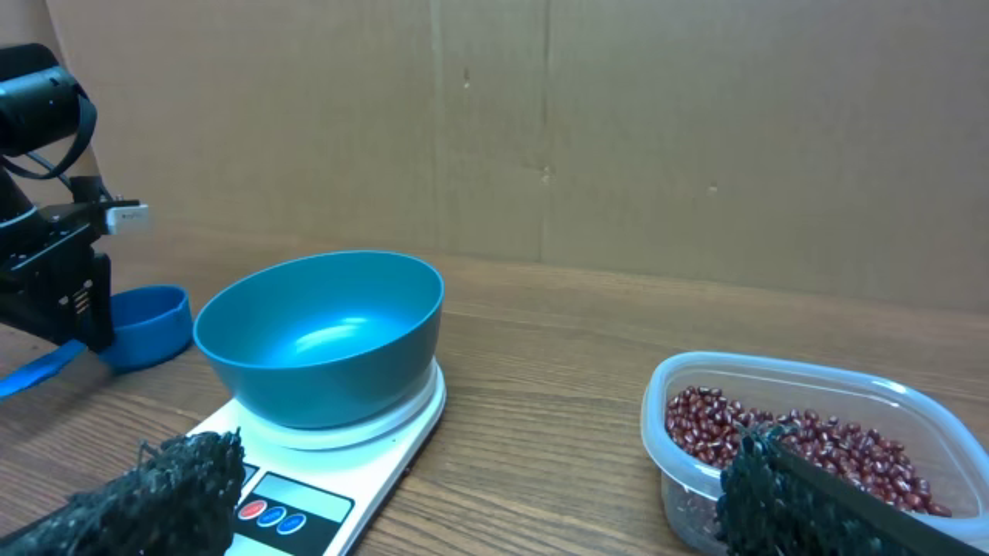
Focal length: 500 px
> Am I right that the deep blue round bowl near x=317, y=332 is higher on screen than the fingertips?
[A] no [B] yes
[B] yes
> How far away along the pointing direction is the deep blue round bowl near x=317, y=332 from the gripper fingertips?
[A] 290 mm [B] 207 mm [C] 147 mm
[A] 290 mm
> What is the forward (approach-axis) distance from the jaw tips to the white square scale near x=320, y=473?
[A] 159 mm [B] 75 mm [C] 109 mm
[A] 159 mm
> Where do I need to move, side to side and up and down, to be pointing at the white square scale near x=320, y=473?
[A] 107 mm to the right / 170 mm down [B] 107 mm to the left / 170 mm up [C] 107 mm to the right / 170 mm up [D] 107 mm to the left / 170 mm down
[D] 107 mm to the left / 170 mm down
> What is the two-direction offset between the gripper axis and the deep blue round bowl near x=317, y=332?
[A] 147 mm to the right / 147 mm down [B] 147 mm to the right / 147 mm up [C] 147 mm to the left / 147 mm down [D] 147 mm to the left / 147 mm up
[C] 147 mm to the left / 147 mm down
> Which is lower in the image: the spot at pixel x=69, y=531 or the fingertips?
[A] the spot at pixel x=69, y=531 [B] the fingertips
[A] the spot at pixel x=69, y=531
